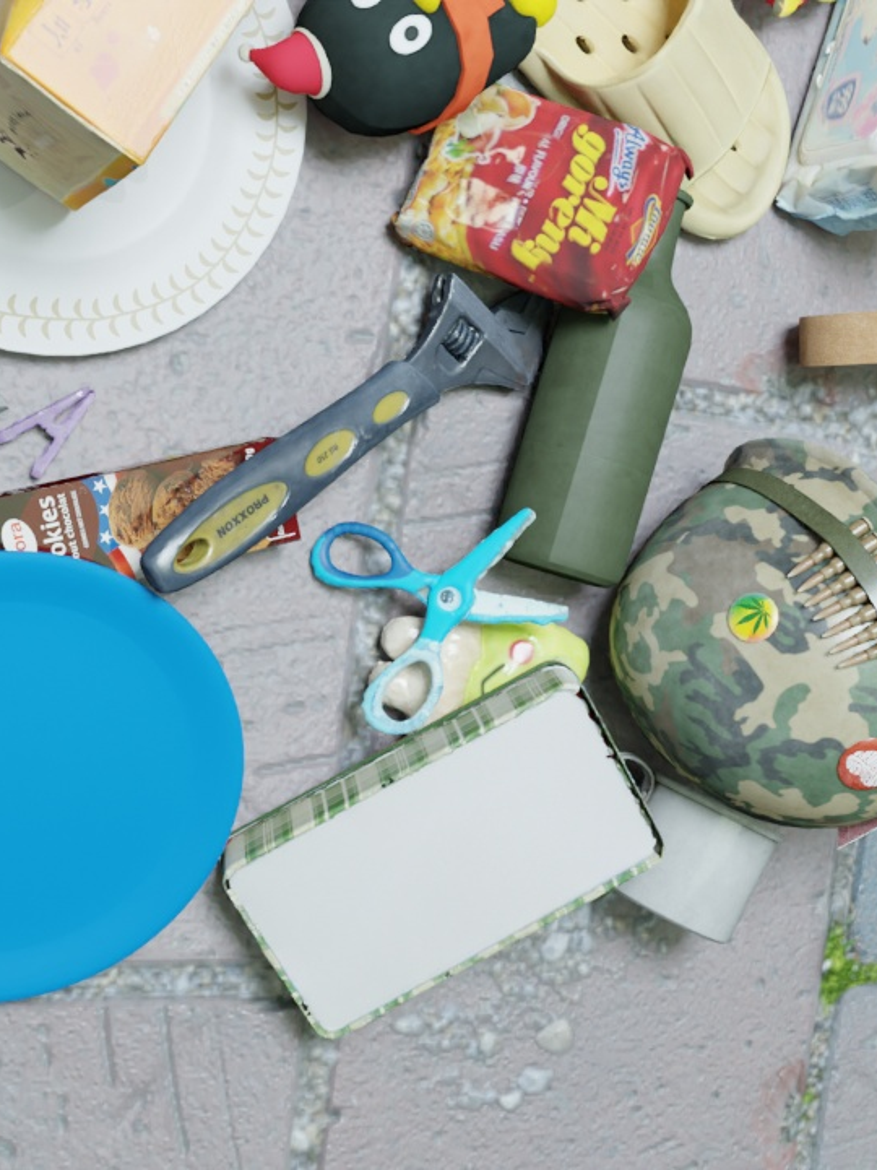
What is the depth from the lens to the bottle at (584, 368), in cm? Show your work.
Edges: (682, 197), (574, 578)
Physical size parallel to the image plane ~ 20.6 cm
Size in the image = sqrt((682 - 574)**2 + (578 - 197)**2) = 396 px
Focal length ~ 1490 px
Distance from the camera = focal length * physical size / size in the image = 1490 * 20.6 / 396 = 77.5 cm
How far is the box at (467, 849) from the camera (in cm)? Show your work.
Edges: (260, 950), (619, 754)
Physical size parallel to the image plane ~ 20.7 cm
Size in the image = sqrt((619 - 260)**2 + (950 - 754)**2) = 409 px
Distance from the camera = focal length * physical size / size in the image = 1490 * 20.7 / 409 = 75.4 cm
